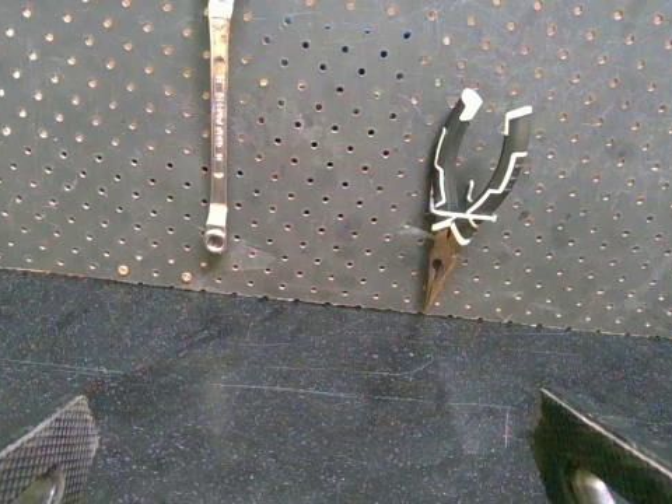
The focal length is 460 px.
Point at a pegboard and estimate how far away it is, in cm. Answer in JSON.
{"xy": [35, 121], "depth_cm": 32.2}
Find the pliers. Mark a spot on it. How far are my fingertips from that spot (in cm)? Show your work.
Where the fingertips would meet: pixel (302, 421), depth ≈ 9.6 cm
Pliers: pixel (461, 212), depth ≈ 31.7 cm
Ahead = object depth − fingertip depth = 31.7 − 9.6 = 22.1 cm
Right of the fingertips ≈ 11.2 cm
Down from the fingertips ≈ -6.5 cm
Total distance = √(ahead² + right² + down²) = √(22.1² + 11.2² + (-6.5)²) = 25.6 cm
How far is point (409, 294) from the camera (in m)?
0.378
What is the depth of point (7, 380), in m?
0.283
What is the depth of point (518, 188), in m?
0.334
